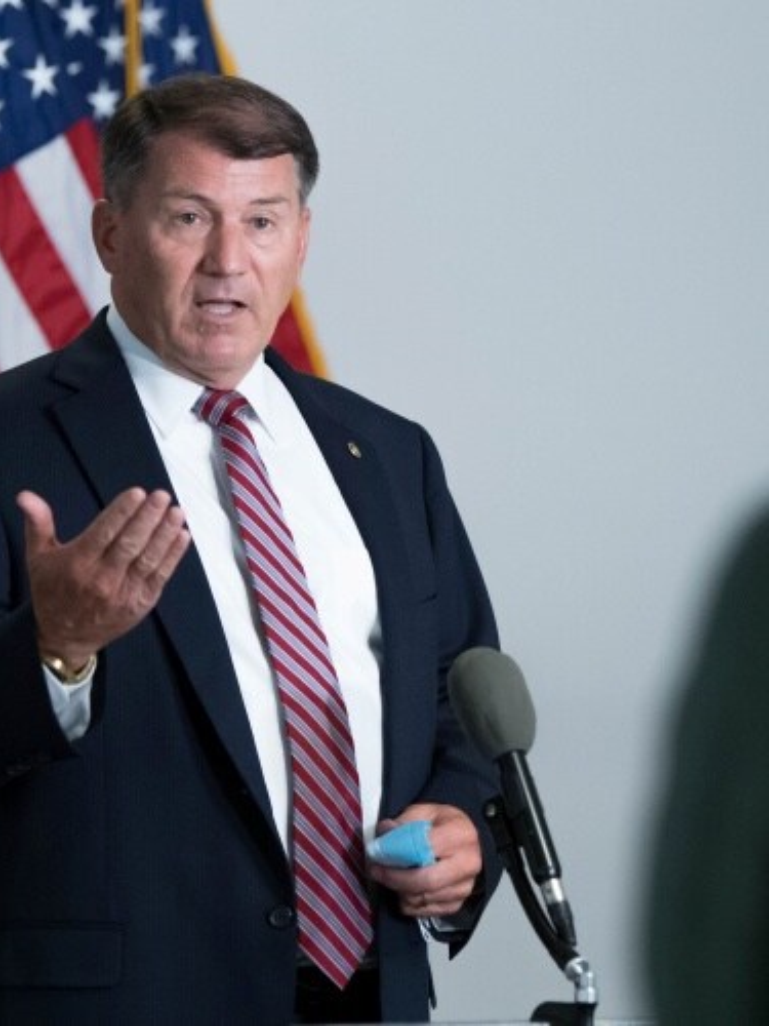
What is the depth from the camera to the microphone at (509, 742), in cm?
471.8
